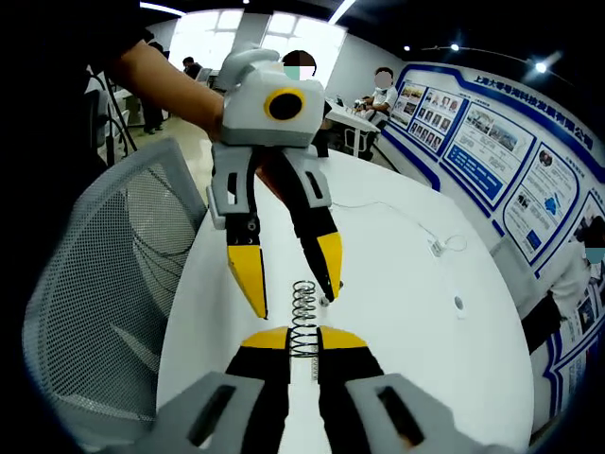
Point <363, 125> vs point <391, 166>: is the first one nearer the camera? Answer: Yes
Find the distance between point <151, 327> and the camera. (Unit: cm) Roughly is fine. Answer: About 22 centimetres
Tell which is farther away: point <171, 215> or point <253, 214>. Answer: Point <171, 215>
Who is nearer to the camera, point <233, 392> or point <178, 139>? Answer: Point <233, 392>
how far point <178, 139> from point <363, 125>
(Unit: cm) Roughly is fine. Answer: About 244 centimetres
